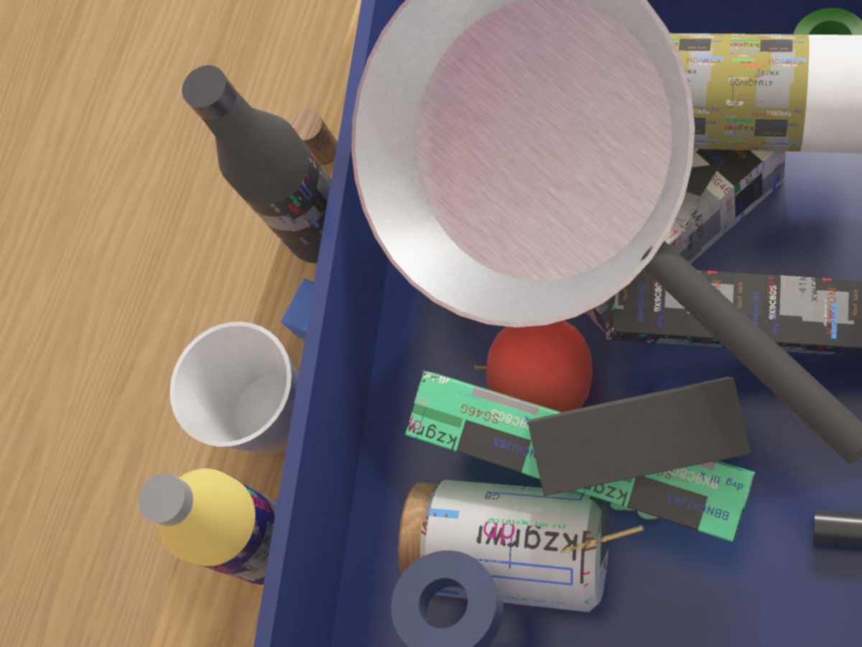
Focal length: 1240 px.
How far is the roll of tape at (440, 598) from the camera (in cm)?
79.6
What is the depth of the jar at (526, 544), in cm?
81.9
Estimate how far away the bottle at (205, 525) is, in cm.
77.0
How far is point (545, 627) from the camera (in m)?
0.848
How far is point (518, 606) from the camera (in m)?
0.857
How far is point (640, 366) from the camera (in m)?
0.891
